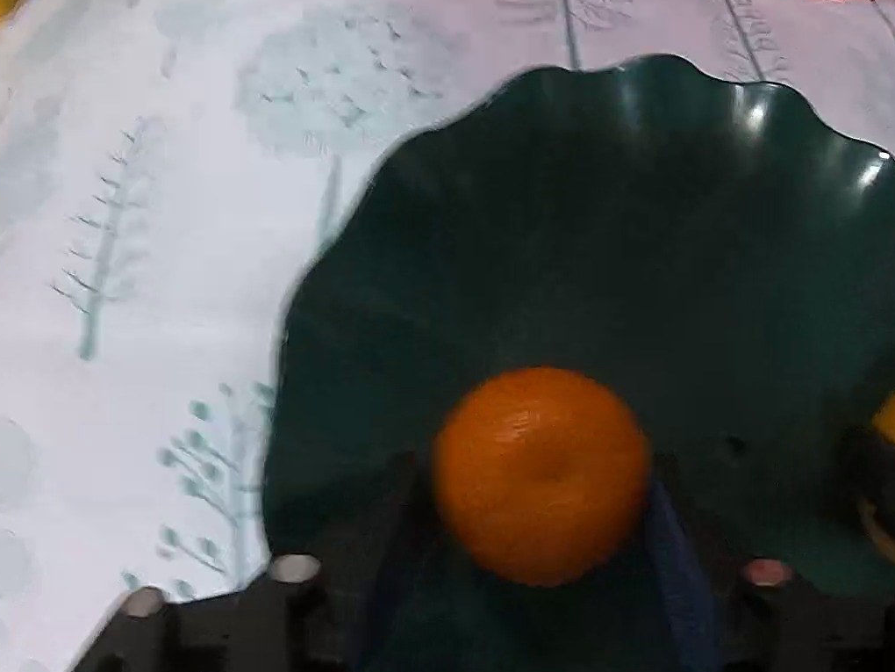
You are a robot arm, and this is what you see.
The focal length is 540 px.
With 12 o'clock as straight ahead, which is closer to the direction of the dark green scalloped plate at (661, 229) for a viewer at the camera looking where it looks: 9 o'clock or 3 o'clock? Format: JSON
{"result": "3 o'clock"}
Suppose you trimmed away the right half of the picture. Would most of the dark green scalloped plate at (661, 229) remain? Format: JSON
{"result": "no"}
